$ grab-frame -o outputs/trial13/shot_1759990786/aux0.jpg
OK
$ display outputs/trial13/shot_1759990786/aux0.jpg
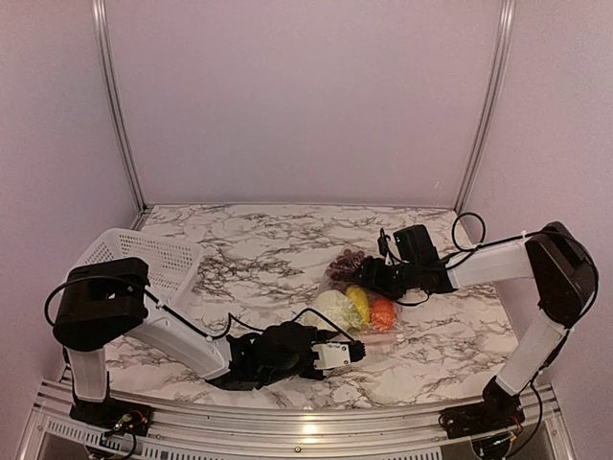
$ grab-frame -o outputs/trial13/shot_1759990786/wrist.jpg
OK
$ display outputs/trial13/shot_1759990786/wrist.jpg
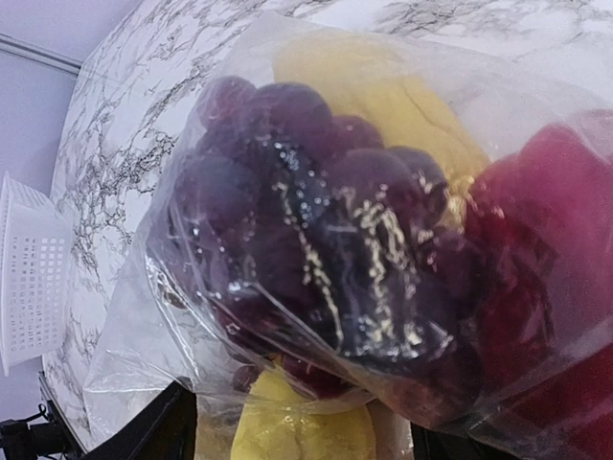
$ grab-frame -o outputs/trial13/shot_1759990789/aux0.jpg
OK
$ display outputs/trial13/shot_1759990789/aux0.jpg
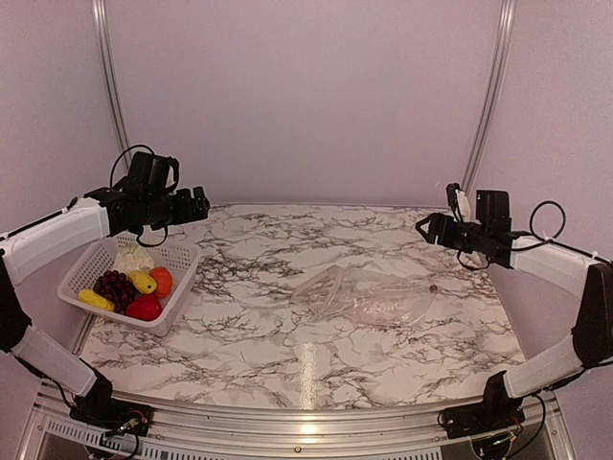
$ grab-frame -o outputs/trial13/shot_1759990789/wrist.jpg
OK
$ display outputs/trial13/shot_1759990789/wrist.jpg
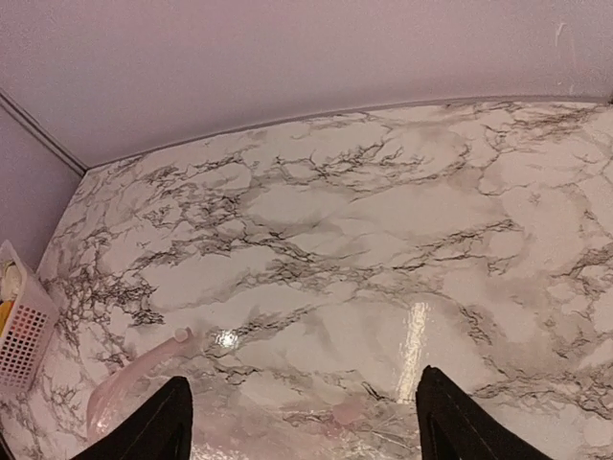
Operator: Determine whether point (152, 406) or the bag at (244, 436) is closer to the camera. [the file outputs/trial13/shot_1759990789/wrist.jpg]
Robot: point (152, 406)
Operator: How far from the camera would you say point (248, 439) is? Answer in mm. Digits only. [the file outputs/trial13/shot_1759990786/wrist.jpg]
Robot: 99
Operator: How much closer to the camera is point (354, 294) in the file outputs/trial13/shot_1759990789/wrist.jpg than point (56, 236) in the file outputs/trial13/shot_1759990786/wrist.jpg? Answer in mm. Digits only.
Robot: 59
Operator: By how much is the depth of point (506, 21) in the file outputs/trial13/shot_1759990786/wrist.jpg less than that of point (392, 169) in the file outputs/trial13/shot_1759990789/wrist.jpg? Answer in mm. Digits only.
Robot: 244
